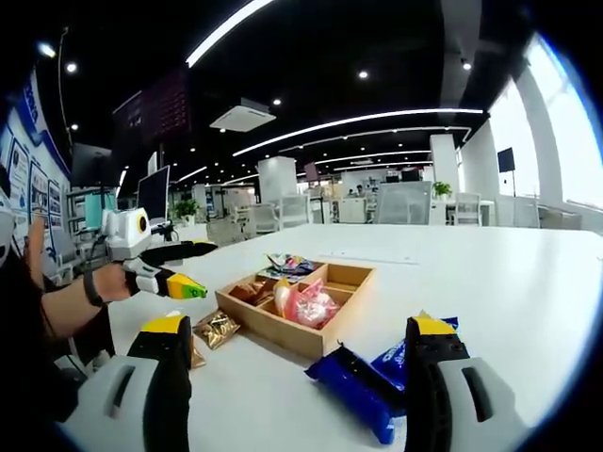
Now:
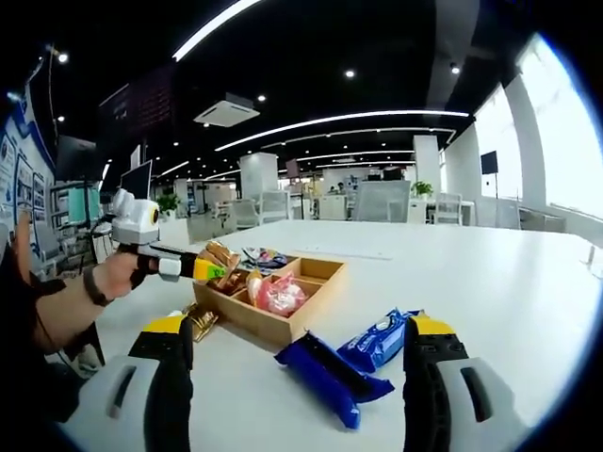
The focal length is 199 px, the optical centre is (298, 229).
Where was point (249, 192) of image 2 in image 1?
[268, 196]
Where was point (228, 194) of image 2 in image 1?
[247, 199]
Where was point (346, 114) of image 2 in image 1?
[361, 115]
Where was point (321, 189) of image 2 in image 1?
[340, 192]
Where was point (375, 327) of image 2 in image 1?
hidden
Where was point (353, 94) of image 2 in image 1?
[367, 95]
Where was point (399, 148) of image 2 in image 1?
[416, 148]
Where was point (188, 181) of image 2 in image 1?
[207, 186]
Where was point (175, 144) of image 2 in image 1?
[192, 150]
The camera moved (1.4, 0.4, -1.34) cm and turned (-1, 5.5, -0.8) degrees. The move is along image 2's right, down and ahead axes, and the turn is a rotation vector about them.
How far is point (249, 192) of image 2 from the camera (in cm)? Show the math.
Same point in image 1: (268, 196)
Lens distortion: small
Corrected for the turn = (268, 196) rotated by (1, -5.5, 0.8) degrees = (248, 191)
Parallax in x = 248 - 249 = -1 px, too small to triangulate
Depth by eye ≈ 529.0 cm
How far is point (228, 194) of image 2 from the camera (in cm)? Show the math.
Same point in image 1: (247, 199)
Lens distortion: small
Corrected for the turn = (247, 199) rotated by (1, -5.5, 0.8) degrees = (226, 194)
Parallax in x = 226 - 228 = -2 px, too small to triangulate
Depth by eye ≈ 544.6 cm
